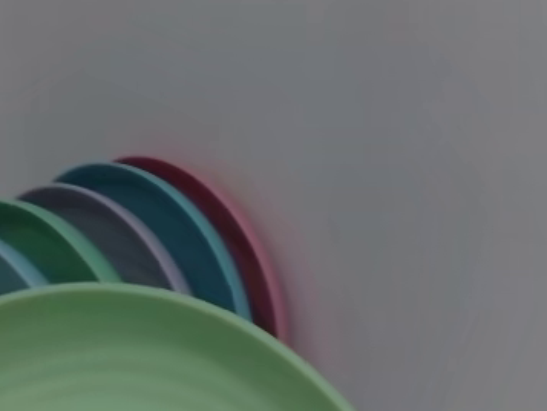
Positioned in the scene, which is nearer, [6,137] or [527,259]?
[527,259]

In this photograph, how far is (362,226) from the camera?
47.6 centimetres

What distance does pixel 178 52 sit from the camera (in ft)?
1.677

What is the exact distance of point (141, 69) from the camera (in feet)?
1.740

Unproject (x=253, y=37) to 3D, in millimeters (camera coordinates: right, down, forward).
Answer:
(-10, -87, 481)

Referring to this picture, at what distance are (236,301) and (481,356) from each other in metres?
0.122

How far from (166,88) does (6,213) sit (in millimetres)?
121

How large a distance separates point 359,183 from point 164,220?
0.104 meters

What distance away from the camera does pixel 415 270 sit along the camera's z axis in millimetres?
465

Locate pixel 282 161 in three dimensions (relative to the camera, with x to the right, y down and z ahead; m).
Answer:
(0.005, -0.023, 0.492)

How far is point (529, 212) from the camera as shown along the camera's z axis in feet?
1.390

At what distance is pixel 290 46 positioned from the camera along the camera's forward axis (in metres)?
0.470

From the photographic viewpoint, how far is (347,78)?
457mm

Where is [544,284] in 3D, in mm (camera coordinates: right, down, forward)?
(122, 35, 429)

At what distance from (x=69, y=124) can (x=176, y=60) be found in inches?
4.04

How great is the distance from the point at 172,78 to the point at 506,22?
0.636 ft

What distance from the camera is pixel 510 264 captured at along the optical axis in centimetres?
43.6

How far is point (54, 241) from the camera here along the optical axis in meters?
0.435

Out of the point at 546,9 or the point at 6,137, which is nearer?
the point at 546,9

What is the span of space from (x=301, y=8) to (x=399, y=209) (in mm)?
111

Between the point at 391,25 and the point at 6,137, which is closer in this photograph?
the point at 391,25
